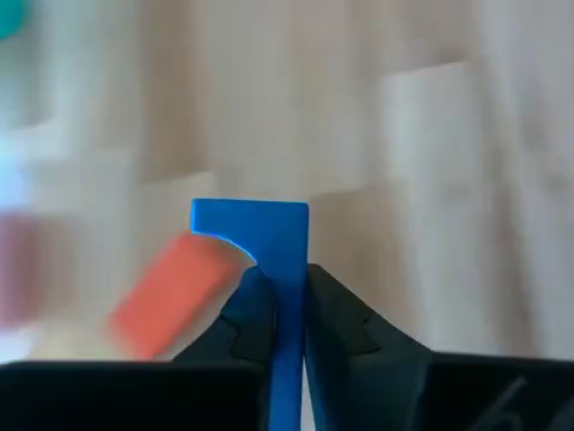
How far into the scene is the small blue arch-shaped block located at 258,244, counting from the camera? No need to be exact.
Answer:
Around 10 centimeters.
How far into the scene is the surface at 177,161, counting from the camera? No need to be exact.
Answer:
Around 19 centimeters.
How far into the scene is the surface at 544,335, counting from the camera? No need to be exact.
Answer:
Around 16 centimeters.
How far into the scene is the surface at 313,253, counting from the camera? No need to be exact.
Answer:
Around 18 centimeters.
